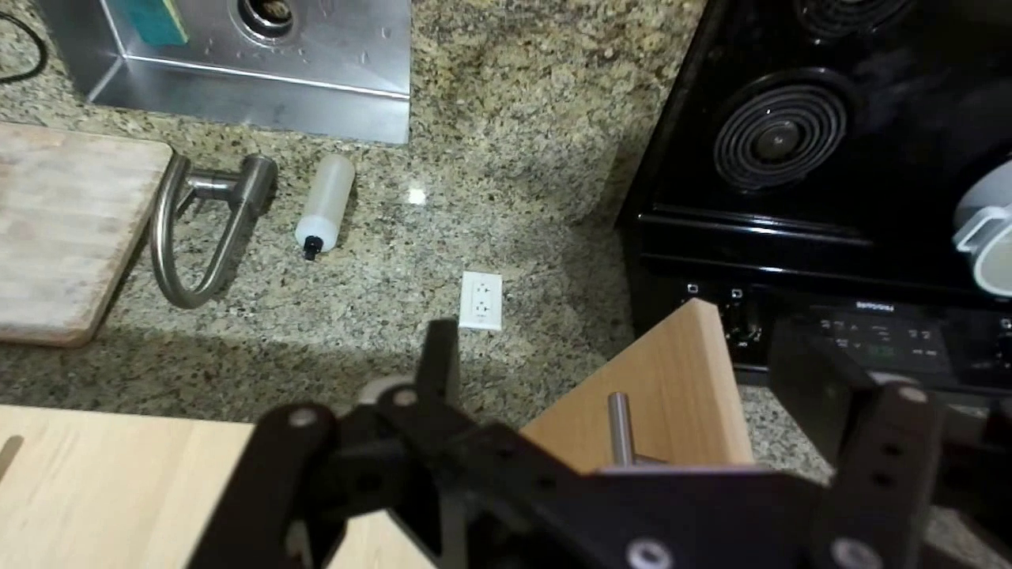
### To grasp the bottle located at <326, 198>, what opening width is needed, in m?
Roughly 0.06 m.

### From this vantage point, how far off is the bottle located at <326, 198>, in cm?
The camera is 96 cm from the bottle located at <326, 198>.

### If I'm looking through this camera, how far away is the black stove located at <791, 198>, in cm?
The black stove located at <791, 198> sits about 96 cm away.

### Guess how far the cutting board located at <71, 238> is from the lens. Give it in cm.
Depth: 90 cm.

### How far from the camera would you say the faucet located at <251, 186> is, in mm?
It's about 1006 mm away.

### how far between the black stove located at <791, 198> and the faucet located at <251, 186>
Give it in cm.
It comes to 91 cm.

